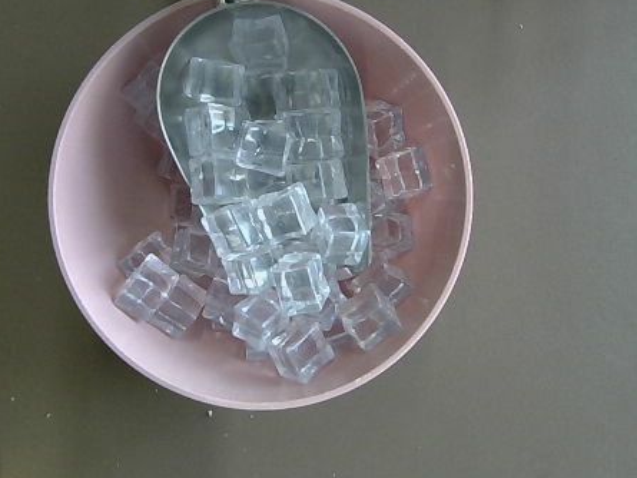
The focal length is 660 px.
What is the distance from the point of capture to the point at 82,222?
0.326 m

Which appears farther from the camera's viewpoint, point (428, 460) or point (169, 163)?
point (428, 460)

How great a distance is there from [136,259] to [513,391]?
0.238 meters

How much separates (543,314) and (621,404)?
2.87 inches

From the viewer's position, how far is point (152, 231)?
380 millimetres

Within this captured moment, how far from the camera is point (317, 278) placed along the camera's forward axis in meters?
0.314

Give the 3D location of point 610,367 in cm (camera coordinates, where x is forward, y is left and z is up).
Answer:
(41.2, -17.8, -7.8)

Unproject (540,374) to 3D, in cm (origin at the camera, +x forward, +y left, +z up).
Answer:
(41.1, -13.5, -8.2)

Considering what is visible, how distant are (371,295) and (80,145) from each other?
160mm

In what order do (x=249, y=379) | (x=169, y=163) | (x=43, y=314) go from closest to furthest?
(x=249, y=379)
(x=169, y=163)
(x=43, y=314)

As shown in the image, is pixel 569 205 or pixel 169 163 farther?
pixel 569 205

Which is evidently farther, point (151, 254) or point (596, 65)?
point (596, 65)

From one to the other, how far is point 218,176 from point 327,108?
2.45 inches

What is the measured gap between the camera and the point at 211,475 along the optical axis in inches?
16.07

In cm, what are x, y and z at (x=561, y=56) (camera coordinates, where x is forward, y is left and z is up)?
(40.6, -15.0, 11.3)

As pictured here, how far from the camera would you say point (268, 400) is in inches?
12.43

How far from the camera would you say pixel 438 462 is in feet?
1.348

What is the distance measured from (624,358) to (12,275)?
1.239 ft

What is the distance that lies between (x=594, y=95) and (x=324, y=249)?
0.697 feet

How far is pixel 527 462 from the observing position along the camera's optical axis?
1.352 ft

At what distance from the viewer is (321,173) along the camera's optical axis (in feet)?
1.038

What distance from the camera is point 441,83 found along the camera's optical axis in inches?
15.97

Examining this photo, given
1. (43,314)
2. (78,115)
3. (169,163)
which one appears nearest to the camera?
(78,115)
